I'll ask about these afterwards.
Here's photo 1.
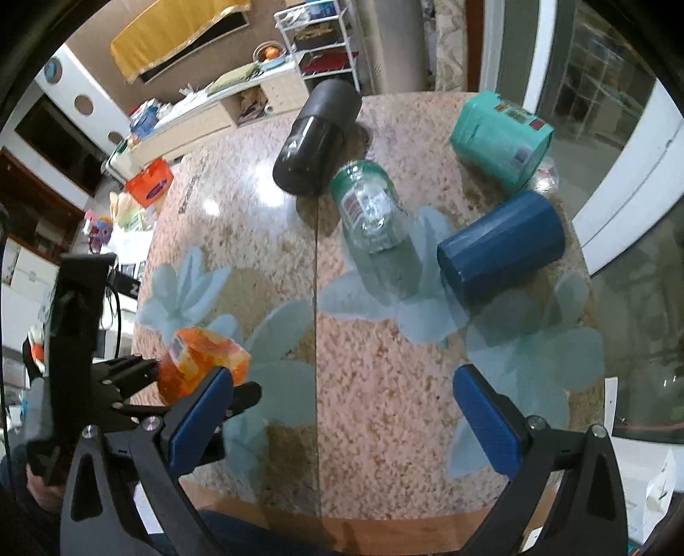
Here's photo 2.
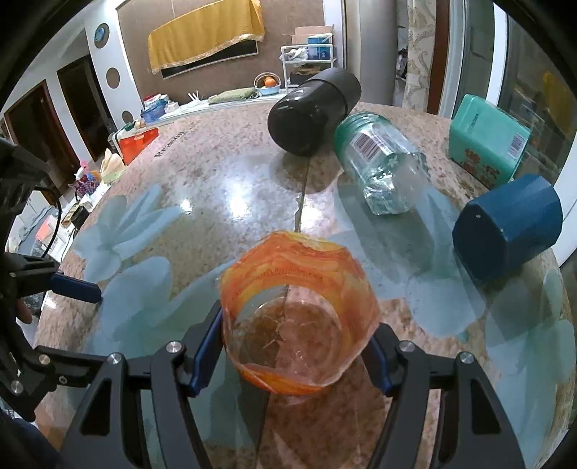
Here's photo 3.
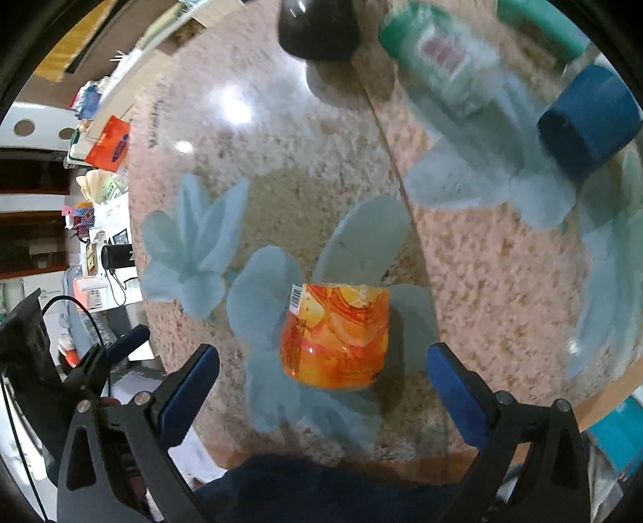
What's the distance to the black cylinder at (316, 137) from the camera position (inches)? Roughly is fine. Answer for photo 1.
10
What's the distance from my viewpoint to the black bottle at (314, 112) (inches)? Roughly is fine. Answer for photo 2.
7
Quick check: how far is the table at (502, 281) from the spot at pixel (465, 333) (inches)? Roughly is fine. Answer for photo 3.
2
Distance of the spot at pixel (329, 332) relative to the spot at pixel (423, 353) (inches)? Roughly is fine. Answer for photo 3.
3
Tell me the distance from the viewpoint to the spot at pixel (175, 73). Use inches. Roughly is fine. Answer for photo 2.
56
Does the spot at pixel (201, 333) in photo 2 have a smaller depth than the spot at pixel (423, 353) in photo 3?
Yes.
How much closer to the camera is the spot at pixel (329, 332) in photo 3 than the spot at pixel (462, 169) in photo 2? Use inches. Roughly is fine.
3
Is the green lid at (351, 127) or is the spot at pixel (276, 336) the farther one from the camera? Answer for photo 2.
green lid at (351, 127)
